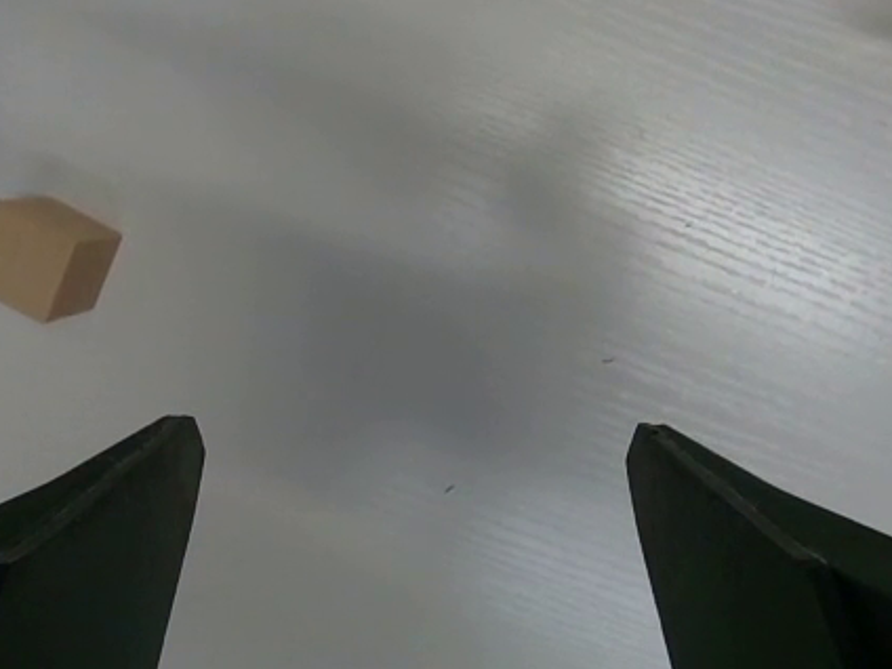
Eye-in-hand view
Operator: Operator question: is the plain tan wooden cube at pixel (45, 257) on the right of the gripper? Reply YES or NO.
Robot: NO
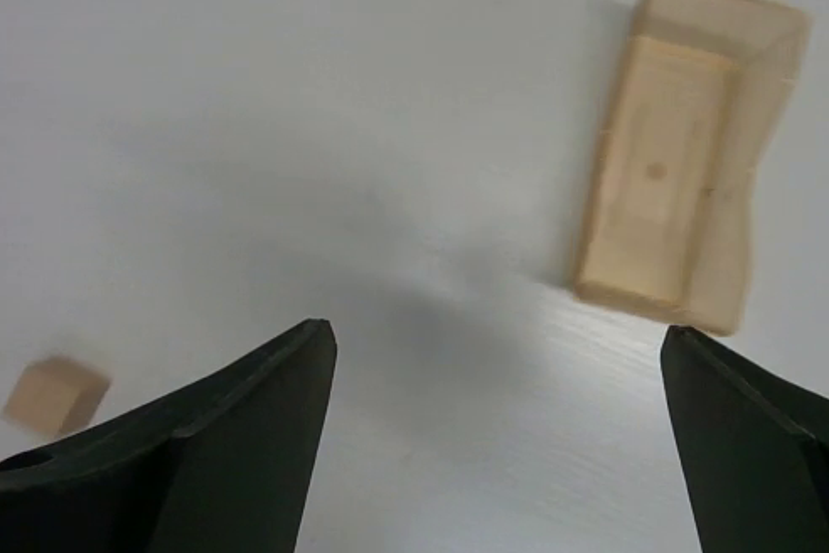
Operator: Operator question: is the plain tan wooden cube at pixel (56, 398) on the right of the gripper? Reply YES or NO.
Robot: NO
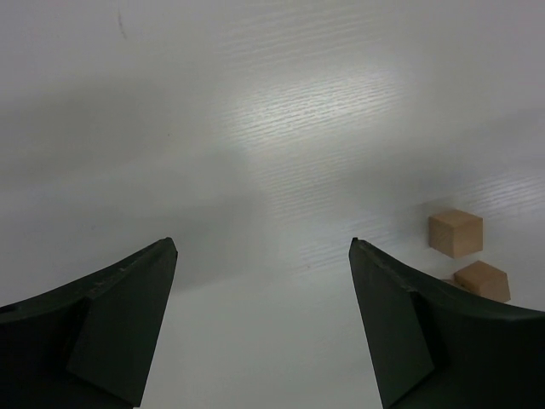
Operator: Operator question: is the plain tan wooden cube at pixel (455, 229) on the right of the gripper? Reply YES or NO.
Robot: YES
